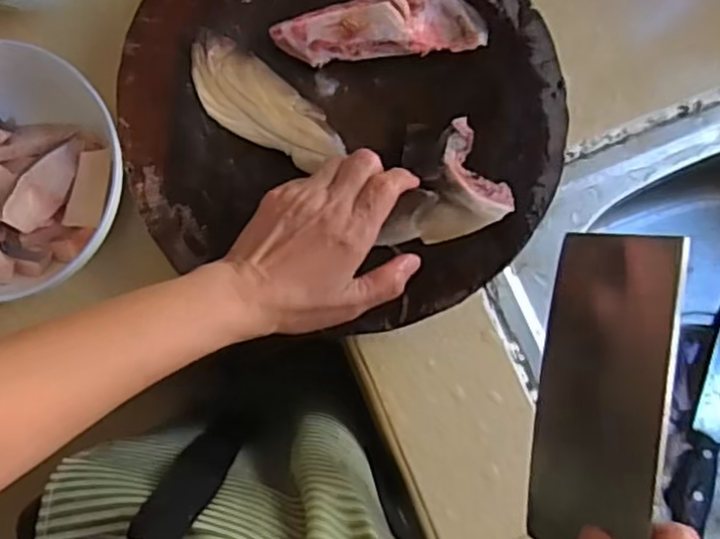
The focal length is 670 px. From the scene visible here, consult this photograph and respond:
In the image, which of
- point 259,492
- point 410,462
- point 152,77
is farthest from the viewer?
point 410,462

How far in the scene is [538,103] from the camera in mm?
491

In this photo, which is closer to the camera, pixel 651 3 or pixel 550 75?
pixel 550 75

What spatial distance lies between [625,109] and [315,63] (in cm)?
25.2

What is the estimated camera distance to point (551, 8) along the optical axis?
56.1cm

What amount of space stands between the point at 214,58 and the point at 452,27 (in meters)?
0.166

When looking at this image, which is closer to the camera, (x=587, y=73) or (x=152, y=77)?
(x=152, y=77)

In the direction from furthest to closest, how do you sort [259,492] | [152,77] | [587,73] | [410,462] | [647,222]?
[647,222] > [587,73] > [410,462] > [152,77] > [259,492]

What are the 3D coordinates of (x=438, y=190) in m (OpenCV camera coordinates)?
(0.047, -0.051, 0.442)

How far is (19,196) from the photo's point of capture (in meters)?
0.402

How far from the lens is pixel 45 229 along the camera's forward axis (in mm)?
436

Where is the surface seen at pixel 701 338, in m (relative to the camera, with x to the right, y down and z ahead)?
(0.315, 0.063, 0.708)

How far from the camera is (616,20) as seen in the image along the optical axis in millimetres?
565

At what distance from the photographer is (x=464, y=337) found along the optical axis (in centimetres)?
50.8

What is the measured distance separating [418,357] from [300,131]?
184mm

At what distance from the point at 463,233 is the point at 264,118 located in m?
0.152

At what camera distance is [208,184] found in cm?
44.4

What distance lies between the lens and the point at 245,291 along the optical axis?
37.9 centimetres

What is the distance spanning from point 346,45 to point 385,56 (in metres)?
0.031

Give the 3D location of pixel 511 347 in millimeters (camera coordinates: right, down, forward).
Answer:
(106, 56, 520)

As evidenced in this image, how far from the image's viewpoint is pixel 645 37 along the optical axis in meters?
0.586

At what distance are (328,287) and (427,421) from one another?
153 mm

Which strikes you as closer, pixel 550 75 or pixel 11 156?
pixel 11 156
